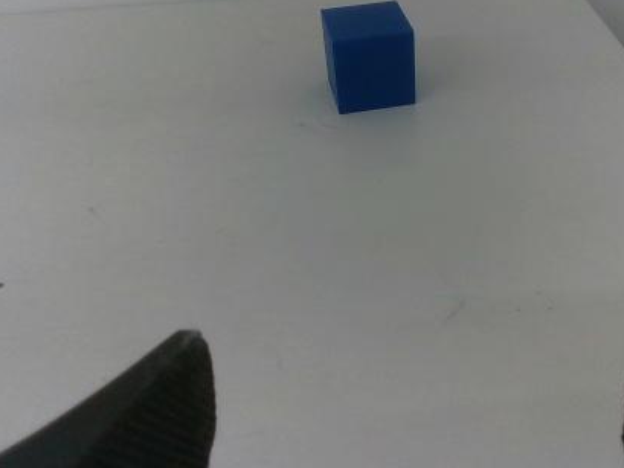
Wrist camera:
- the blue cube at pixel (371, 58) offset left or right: 1.7 centimetres left.
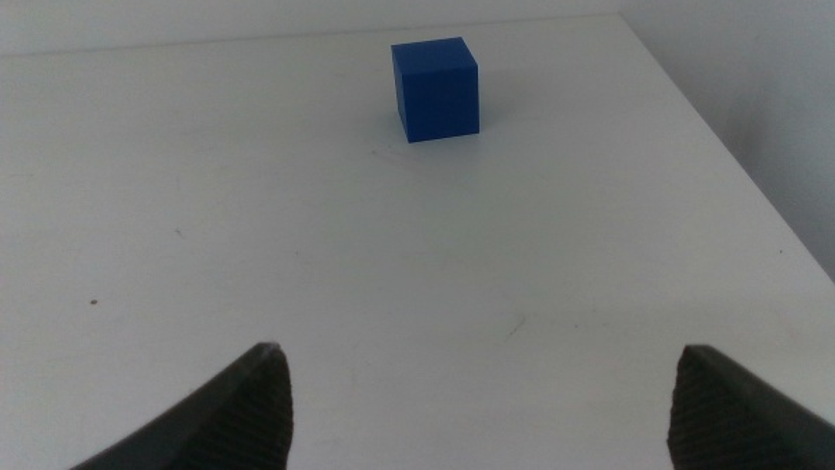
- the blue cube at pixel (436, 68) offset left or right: 1.7 centimetres left.
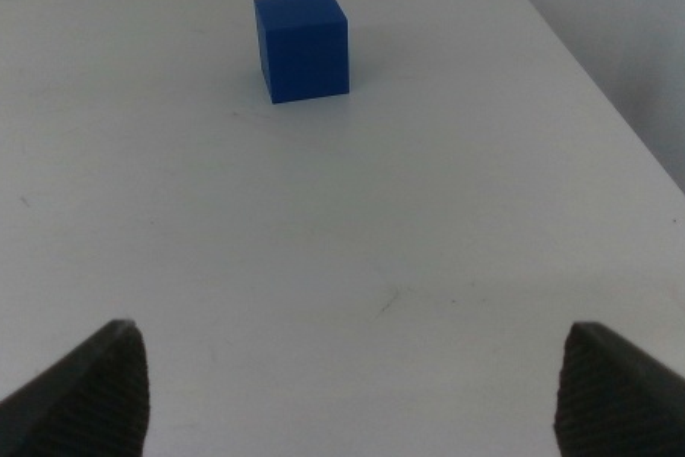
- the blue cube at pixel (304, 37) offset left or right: 1.7 centimetres left.
